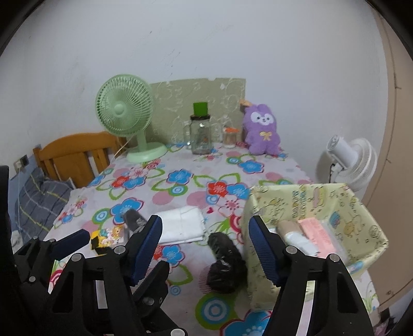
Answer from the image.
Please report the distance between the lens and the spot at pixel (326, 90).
It's 51.9 cm away.
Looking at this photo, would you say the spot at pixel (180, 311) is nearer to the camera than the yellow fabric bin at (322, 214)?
Yes
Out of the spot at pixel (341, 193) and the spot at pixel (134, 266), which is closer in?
The spot at pixel (134, 266) is nearer.
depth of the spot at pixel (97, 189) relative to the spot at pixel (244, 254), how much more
The spot at pixel (97, 189) sits 19.5 cm further back.
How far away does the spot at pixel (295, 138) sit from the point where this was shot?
Somewhere near 66.4 cm.
